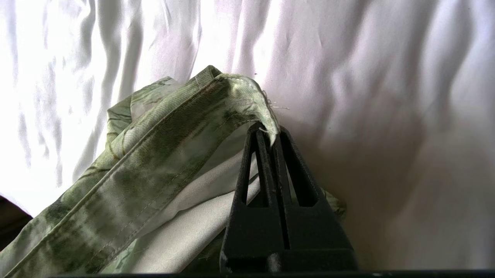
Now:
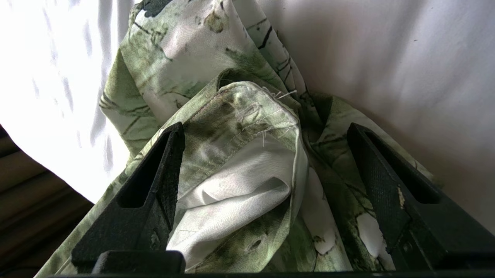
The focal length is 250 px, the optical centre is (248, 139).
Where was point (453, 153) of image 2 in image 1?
[360, 192]
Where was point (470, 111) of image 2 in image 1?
[365, 167]
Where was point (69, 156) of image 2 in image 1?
[46, 187]
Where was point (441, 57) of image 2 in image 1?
[347, 134]
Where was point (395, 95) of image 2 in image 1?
[324, 154]
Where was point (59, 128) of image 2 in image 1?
[42, 160]
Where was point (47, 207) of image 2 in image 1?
out of view
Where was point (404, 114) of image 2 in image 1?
[330, 167]
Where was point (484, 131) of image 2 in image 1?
[374, 179]
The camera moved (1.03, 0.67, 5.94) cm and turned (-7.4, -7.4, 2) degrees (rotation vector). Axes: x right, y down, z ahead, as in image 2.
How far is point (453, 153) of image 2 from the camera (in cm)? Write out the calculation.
In image 1: (360, 192)
Lens distortion: small
With the camera's turn undone = (360, 192) rotated by (7.4, 7.4, -2) degrees = (400, 157)
Parallax in x = 400 - 453 = -53 px
Pixels from centre = 400 - 248 = 152 px
Depth = (focal length * move right - pixels from centre * move ahead) / parallax = (250 * 1.03 - 152 * 5.94) / (-53) = (257.5 - 902.88) / (-53) = -645.38 / (-53) = 12.2 cm
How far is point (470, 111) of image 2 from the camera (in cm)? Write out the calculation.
In image 1: (365, 167)
Lens distortion: small
With the camera's turn undone = (365, 167) rotated by (7.4, 7.4, -2) degrees = (407, 130)
Parallax in x = 407 - 470 = -63 px
Pixels from centre = 407 - 248 = 159 px
Depth = (focal length * move right - pixels from centre * move ahead) / parallax = (250 * 1.03 - 159 * 5.94) / (-63) = (257.5 - 944.46) / (-63) = -686.96 / (-63) = 10.9 cm
